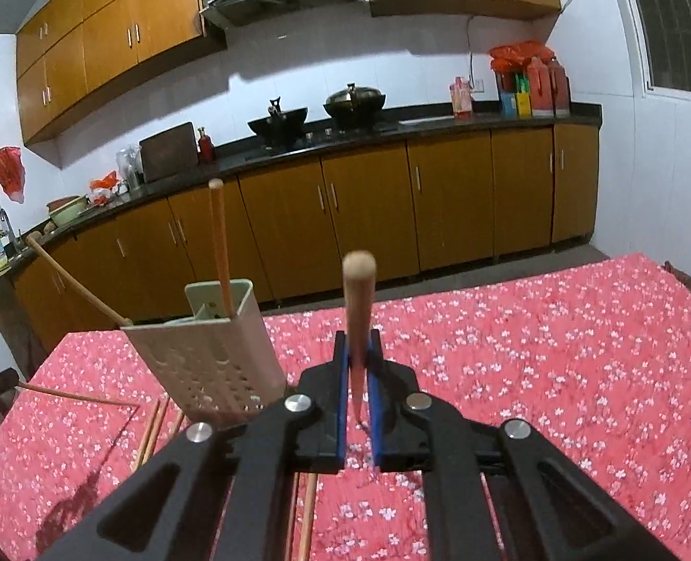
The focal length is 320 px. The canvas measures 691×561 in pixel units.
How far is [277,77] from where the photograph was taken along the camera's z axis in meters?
1.56

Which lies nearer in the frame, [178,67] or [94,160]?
[178,67]

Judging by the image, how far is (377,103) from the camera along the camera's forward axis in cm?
138.1

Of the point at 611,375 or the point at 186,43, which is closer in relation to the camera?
the point at 611,375

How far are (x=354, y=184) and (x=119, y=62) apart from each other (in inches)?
59.75

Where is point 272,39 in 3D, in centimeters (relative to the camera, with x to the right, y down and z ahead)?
(-44.4, -139.9, 144.0)

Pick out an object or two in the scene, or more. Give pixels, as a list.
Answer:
- chopstick (358, 297)

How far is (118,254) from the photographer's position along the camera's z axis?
143.6 cm

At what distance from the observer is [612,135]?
1.12 m

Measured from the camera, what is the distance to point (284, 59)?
151.0cm

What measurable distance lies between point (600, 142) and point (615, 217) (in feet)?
1.44

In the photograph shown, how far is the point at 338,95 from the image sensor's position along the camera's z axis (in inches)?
54.28

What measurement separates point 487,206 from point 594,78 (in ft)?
3.45

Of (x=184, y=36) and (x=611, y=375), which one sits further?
(x=184, y=36)

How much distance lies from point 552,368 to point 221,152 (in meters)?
1.96

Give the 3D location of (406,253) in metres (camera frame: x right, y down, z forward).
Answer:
(0.298, -0.129, 1.531)

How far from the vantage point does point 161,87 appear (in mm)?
1513

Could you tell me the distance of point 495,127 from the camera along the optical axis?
123.3cm
